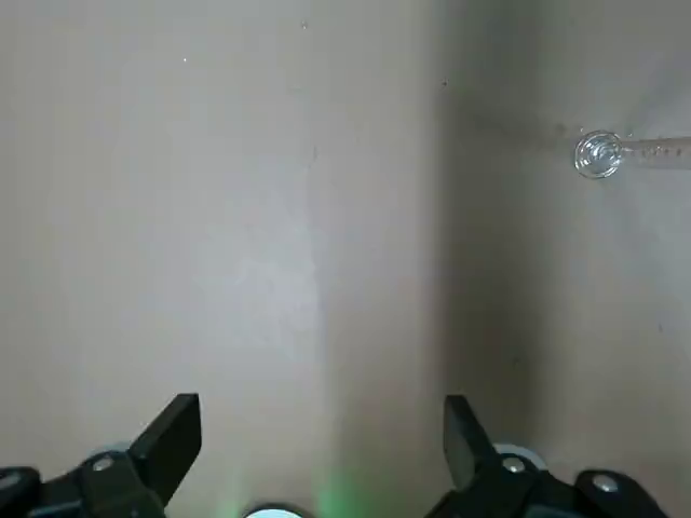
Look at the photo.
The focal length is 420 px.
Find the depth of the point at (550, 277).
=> About 22.8 inches.
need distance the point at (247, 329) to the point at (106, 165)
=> About 11.8 inches.
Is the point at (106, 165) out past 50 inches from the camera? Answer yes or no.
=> No.
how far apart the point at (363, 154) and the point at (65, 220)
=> About 17.1 inches.
